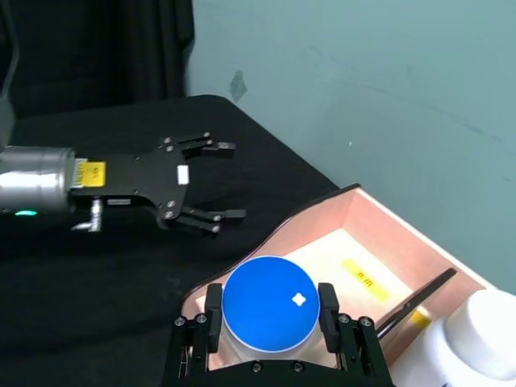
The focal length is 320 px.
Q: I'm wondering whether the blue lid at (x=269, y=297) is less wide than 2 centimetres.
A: No.
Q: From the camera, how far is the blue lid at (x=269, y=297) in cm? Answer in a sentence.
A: Looking through the camera, the blue lid at (x=269, y=297) is about 15 centimetres away.
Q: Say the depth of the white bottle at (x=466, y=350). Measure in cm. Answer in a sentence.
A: The camera sees the white bottle at (x=466, y=350) at a depth of 15 centimetres.
